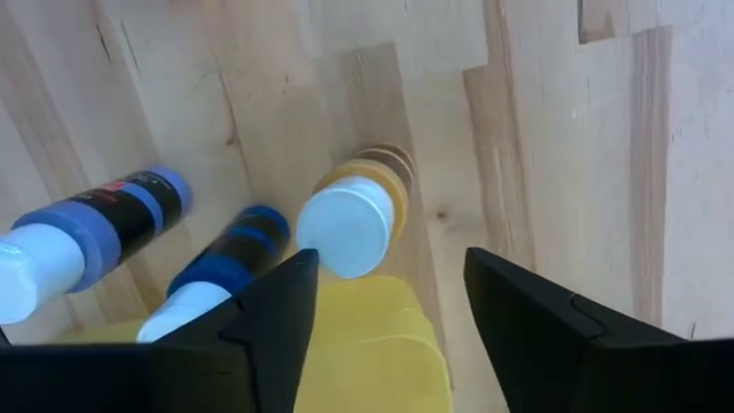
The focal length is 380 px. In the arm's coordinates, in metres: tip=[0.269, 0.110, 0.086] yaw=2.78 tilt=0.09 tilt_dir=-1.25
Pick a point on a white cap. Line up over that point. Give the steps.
White cap: pixel (41, 257)
Spot straight below the gripper: (394, 185)
Error right in the image: about -0.114 m
Error up in the image: about -0.001 m
Image right, in the arm's axes = (cos(yaw), sin(yaw)) = (cos(2.78), sin(2.78)) = (-0.935, 0.354)
Image up, in the arm's axes = (-sin(yaw), cos(yaw)) = (-0.354, -0.935)
Move = error right * image right + error up * image up = -0.114 * (-0.935, 0.354) + (-0.001) * (-0.354, -0.935) = (0.107, -0.039) m
New position = tip + move = (0.269, 0.110) + (0.107, -0.039) = (0.376, 0.071) m
Length of the move = sqrt(0.107^2 + (-0.039)^2) = 0.114 m
Already lined up (within 0.02 m)? 0.114 >= 0.02, so no
